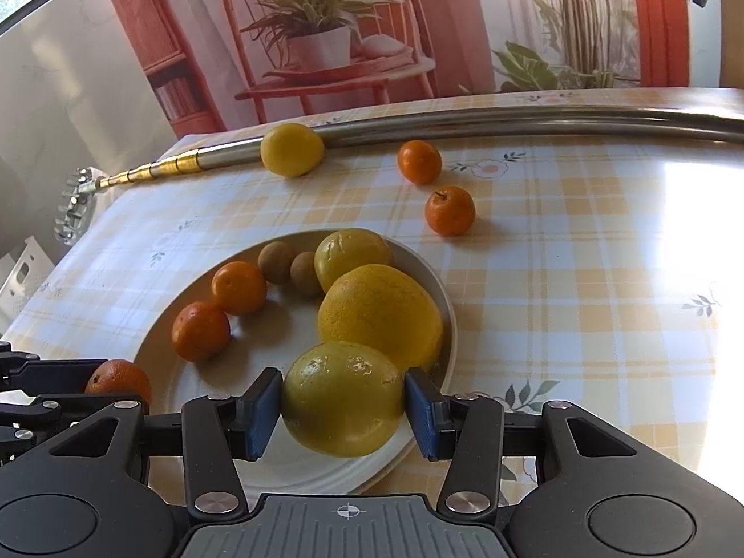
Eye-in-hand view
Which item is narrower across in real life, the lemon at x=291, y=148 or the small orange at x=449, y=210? The small orange.
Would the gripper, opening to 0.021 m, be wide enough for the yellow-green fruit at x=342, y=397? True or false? False.
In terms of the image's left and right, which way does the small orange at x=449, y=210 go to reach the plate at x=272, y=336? Left.
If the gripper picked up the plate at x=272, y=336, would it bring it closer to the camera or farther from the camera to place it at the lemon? Farther.
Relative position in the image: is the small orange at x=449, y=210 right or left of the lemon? Right.
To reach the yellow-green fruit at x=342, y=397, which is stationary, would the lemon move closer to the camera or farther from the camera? Closer.
